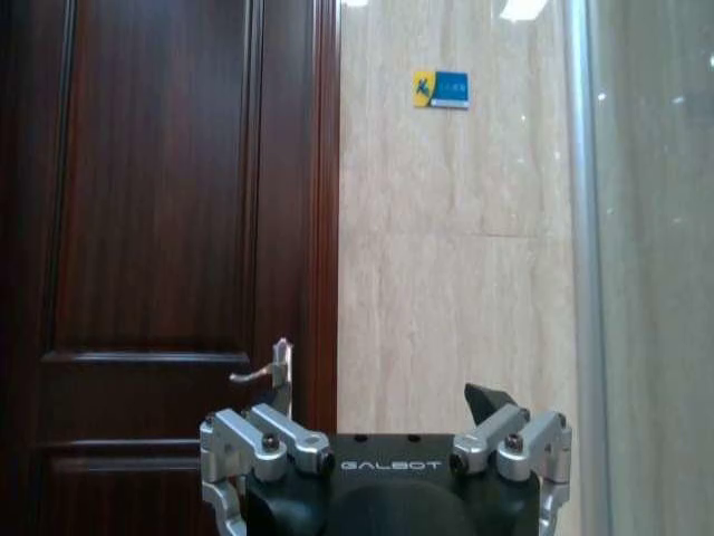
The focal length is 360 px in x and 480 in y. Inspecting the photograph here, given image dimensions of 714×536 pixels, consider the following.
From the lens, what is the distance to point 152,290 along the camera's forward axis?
2.606ft

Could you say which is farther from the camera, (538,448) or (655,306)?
(655,306)

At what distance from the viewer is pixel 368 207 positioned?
74.9cm

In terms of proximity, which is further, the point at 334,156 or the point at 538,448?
the point at 334,156

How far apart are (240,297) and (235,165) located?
0.231 m

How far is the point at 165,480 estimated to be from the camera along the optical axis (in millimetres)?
755

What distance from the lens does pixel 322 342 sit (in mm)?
696

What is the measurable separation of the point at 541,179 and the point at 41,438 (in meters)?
1.140

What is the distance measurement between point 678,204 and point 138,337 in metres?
1.184

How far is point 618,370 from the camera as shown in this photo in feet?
2.347

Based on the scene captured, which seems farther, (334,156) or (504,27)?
(504,27)

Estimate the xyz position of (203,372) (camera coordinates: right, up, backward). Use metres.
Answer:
(-0.341, -0.162, -0.781)

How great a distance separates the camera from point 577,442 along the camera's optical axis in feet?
2.440

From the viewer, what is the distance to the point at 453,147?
778 mm

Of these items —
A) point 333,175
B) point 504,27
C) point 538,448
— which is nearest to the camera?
point 538,448

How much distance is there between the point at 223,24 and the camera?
2.839 feet

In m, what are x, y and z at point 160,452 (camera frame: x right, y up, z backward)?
(-0.426, -0.286, -0.759)

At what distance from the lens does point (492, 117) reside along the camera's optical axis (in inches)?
31.20

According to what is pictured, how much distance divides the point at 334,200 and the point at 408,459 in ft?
2.047

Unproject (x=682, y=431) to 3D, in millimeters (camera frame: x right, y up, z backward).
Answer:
(659, -244, -731)

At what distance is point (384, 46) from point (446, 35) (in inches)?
5.67

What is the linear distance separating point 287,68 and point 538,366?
0.759 metres

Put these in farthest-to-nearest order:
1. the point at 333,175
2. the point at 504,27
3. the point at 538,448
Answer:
the point at 504,27
the point at 333,175
the point at 538,448
